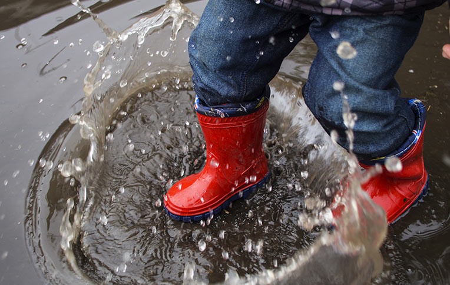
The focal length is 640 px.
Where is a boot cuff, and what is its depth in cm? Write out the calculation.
Location: (232, 106)
Edge pixels: (197, 112), (268, 102)
Size in pixels = sqrt((268 - 197)^2 + (112 - 102)^2) = 72 px
Physical size ≈ 9.9 cm
Distance from the camera = focal length * physical size / size in pixels = 640 * 9.9 / 72 = 88.0 cm
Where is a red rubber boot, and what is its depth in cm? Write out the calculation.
Location: (403, 179)
Edge pixels: (388, 223), (423, 106)
Size in pixels = sqrt((423 - 388)^2 + (223 - 106)^2) = 122 px
Physical size ≈ 17.1 cm
Distance from the camera = focal length * physical size / size in pixels = 640 * 17.1 / 122 = 89.7 cm
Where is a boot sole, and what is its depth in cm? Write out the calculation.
Location: (222, 205)
Edge pixels: (172, 218), (269, 177)
Size in pixels = sqrt((269 - 172)^2 + (218 - 177)^2) = 105 px
Physical size ≈ 15.9 cm
Distance from the camera = focal length * physical size / size in pixels = 640 * 15.9 / 105 = 96.9 cm
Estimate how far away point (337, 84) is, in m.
0.760
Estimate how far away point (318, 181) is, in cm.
96.7
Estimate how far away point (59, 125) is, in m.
1.052
